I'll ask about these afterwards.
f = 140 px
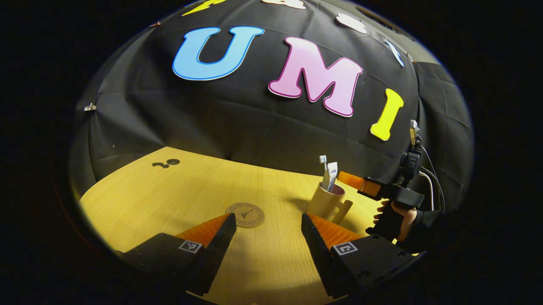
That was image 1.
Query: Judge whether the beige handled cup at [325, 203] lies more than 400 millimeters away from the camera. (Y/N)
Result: N
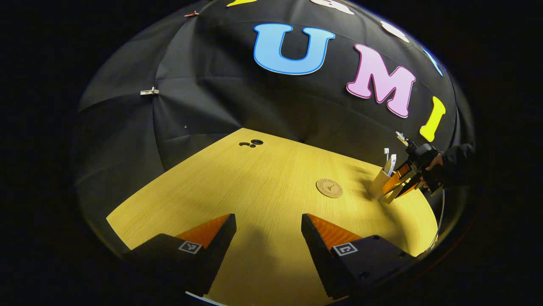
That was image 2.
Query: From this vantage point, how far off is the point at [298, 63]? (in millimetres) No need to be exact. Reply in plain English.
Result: It's about 396 millimeters away.
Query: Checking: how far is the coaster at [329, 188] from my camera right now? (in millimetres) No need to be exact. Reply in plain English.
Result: Somewhere near 373 millimeters.
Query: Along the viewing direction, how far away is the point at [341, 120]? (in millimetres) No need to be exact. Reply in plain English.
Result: 508 millimeters, roughly.
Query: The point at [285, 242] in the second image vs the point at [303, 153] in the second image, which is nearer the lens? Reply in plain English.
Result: The point at [285, 242] in the second image is closer to the camera.
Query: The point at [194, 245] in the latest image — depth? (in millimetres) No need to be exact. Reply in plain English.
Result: It's 66 millimeters away.
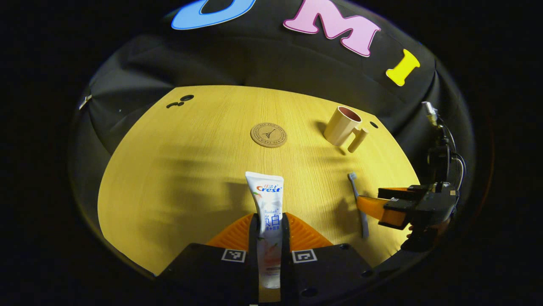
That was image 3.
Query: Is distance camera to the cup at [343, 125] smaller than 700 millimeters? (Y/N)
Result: Y
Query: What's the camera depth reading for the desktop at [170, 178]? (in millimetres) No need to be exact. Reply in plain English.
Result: Roughly 210 millimeters from the viewpoint.
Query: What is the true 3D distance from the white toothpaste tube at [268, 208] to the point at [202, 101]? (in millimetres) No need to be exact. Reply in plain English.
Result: It's about 443 millimeters.
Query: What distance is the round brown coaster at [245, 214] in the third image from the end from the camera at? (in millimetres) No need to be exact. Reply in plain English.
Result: The depth is 276 millimeters.
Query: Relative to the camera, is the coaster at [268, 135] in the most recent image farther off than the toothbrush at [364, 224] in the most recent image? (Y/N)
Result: Y
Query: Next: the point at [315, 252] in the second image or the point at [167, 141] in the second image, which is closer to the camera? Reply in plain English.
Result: The point at [315, 252] in the second image sits closer.
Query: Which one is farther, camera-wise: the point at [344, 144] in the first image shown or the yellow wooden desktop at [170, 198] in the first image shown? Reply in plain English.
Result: The point at [344, 144] in the first image shown is farther.
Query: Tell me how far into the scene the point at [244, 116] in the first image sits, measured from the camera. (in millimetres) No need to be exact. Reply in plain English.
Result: It's roughly 445 millimeters from the lens.
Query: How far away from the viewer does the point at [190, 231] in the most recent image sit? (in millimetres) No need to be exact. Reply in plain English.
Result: Close to 161 millimeters.
